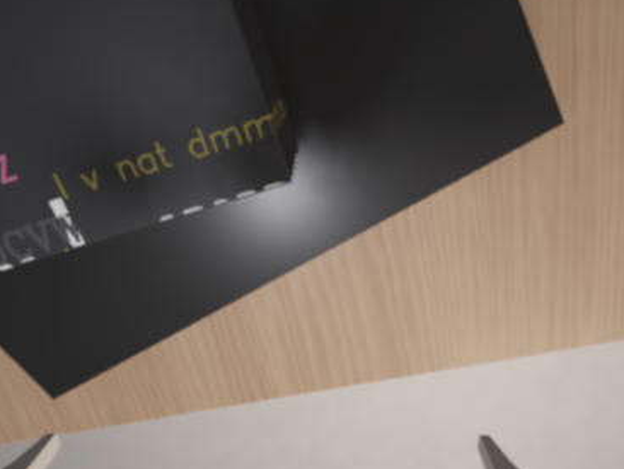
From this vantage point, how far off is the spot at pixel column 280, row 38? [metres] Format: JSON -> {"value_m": 0.235}
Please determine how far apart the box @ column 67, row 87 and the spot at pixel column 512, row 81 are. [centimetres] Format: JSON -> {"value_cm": 19.6}
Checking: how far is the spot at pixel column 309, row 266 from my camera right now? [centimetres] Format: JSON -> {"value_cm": 27.9}
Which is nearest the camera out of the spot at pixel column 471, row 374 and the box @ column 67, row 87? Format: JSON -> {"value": "box @ column 67, row 87"}
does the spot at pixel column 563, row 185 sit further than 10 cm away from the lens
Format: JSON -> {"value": true}
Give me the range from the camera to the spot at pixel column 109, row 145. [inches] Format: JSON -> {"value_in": 7.2}
